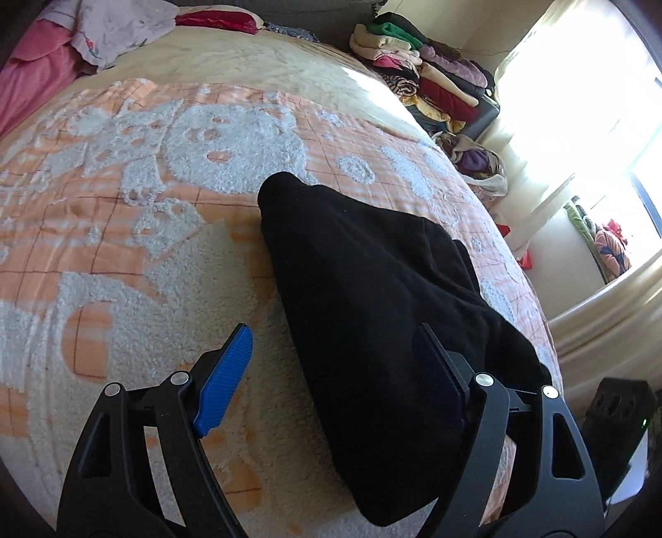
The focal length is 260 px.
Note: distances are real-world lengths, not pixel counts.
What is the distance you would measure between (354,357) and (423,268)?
0.338ft

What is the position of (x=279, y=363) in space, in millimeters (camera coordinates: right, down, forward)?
(-35, 69, 166)

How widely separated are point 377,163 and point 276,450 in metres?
0.412

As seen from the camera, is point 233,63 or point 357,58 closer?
point 233,63

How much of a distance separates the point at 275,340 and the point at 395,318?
85 mm

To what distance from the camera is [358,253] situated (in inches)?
6.88

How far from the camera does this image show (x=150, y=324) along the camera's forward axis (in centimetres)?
13.8

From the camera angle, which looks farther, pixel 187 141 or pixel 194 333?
pixel 187 141

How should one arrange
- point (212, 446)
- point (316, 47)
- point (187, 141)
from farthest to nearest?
1. point (316, 47)
2. point (187, 141)
3. point (212, 446)

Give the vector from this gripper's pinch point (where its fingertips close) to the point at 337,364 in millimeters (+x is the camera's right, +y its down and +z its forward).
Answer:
(4, 23, 10)

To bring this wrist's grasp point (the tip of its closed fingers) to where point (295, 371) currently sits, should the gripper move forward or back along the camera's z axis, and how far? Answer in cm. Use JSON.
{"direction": "forward", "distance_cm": 3.7}

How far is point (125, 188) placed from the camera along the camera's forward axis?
0.174 meters

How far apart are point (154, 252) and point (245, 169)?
5.55 inches

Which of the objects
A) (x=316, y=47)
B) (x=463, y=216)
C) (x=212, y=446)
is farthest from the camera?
(x=316, y=47)

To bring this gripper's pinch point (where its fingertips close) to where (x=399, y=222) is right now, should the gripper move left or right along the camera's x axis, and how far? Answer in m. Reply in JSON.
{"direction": "right", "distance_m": 0.062}

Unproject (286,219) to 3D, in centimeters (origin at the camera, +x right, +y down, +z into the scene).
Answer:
(-3.2, -3.3, 18.3)

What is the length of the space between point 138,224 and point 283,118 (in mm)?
289

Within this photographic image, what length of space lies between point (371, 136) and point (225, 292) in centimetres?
43.6

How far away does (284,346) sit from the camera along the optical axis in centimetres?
17.4

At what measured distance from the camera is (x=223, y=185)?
23.0 cm

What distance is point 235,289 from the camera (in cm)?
18.1

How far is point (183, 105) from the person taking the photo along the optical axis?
27.5 cm

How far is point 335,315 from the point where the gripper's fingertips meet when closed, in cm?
1.8

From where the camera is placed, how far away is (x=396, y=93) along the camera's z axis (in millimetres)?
1200

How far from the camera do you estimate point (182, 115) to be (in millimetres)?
264

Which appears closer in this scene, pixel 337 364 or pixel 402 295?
pixel 337 364

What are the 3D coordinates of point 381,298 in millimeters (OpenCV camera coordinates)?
(32, 21, 160)
